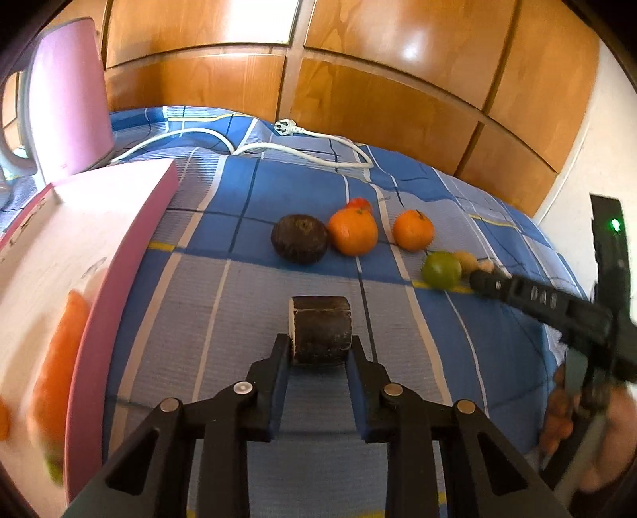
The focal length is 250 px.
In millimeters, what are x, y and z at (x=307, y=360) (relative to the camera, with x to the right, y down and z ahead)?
(-4, 37, 106)

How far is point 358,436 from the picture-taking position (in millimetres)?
97

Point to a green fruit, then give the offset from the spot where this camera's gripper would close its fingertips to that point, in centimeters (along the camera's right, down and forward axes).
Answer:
(442,270), offset (9.7, -4.0, 4.0)

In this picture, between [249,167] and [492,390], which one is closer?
[492,390]

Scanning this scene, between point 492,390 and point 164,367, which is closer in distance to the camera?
point 164,367

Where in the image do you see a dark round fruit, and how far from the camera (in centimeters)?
(299, 238), 15.9 centimeters

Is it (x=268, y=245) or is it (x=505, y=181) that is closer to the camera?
(x=268, y=245)

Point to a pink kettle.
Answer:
(68,100)

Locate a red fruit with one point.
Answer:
[358, 204]

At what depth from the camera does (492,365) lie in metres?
0.140

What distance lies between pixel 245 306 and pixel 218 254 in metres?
0.046

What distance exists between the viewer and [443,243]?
0.232m

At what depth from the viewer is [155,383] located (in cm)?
9.1

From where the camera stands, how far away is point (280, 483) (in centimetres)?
7.6

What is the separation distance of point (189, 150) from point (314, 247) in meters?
0.197

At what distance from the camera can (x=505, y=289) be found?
145mm

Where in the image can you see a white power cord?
[279, 148]

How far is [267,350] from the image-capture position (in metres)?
0.121

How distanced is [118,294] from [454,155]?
0.572 metres

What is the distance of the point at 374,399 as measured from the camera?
74mm

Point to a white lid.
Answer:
(72,279)

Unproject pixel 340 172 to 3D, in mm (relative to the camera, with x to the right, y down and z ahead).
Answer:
(28, -123, 269)

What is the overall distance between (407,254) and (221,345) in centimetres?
16.9
